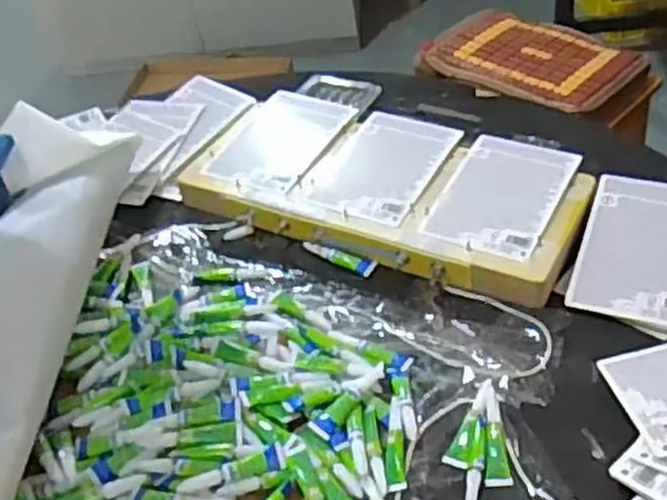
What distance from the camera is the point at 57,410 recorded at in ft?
2.288

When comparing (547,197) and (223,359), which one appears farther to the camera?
(547,197)

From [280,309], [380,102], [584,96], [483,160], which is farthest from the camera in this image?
[584,96]

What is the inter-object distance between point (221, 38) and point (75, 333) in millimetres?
2056

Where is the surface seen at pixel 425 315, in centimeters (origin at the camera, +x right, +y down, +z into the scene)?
(8.7, 6.2, 73.8)

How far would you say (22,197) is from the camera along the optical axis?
783 mm

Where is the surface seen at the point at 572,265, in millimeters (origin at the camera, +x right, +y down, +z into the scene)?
(230, 15, 747)

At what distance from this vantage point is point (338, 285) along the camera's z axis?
786 mm

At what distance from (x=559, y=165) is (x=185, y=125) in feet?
1.482

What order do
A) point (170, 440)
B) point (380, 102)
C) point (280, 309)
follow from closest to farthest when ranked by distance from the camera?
point (170, 440)
point (280, 309)
point (380, 102)

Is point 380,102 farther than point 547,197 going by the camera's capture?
Yes

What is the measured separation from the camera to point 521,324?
71.7 centimetres

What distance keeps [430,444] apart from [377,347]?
0.108m

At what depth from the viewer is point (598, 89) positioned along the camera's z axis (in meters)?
1.234

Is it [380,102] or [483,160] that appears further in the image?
[380,102]

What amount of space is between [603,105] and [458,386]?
722mm

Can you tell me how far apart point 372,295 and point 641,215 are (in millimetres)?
273

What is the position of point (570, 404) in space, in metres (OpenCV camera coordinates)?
(0.198, 0.129, 0.647)

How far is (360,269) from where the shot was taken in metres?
0.791

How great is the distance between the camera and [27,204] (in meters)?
0.762

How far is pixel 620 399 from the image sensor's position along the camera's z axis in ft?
2.088

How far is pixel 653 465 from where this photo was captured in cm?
57.4

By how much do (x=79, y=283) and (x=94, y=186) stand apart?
117 mm
